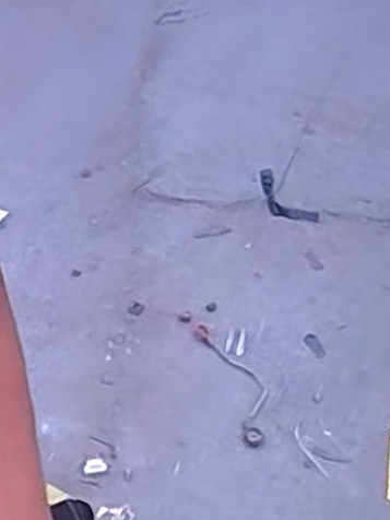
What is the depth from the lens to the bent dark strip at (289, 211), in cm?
118.9
